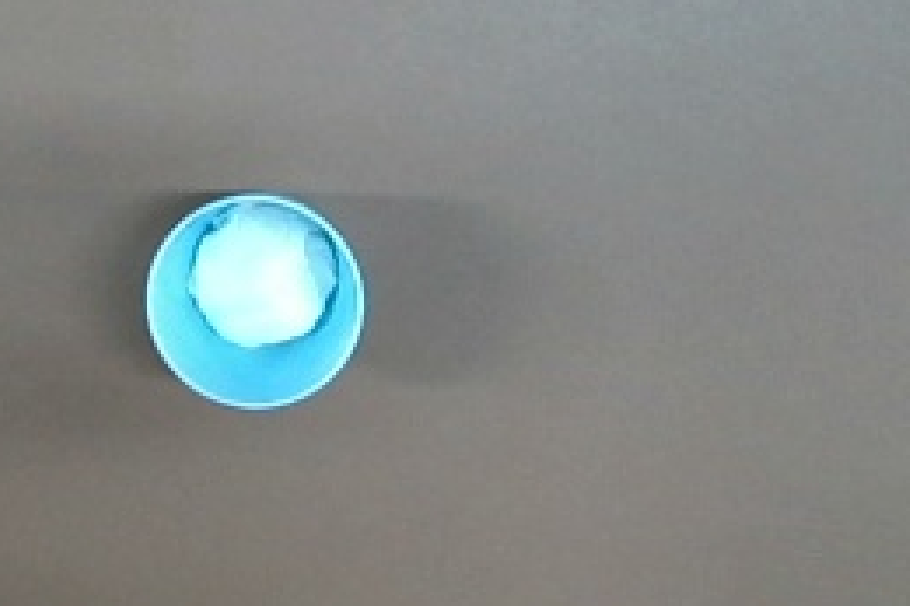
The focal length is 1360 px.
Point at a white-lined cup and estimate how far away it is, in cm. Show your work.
Location: (260, 299)
Edge pixels: (148, 301), (362, 301)
Size in pixels = 362 − 148 = 214 px
True size ≈ 8.1 cm
Distance = focal length × true size / size in pixels = 1360 × 8.1 / 214 = 51.5 cm
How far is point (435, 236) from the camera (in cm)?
54.6
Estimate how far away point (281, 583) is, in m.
0.579
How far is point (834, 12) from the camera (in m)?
0.517
